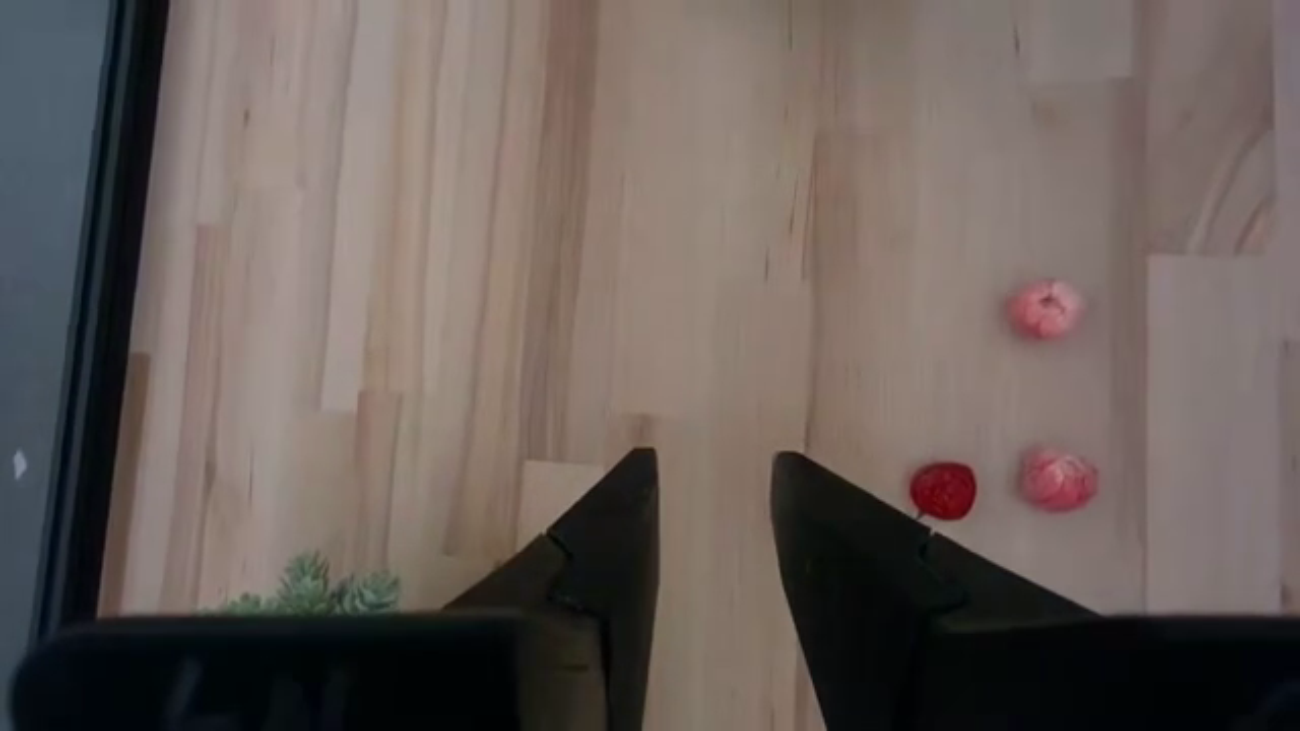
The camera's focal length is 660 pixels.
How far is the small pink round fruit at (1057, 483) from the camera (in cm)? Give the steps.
Physical size ~ 2.4 cm
Opposite edges: (1052, 511), (1063, 453)
Apparent size = sqrt((1063 - 1052)**2 + (511 - 453)**2) = 59 px
Distance = focal length * physical size / apparent size = 660 * 2.4 / 59 = 26.8 cm
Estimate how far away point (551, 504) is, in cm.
32.0
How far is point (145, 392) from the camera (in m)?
0.375
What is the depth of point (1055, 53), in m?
0.293
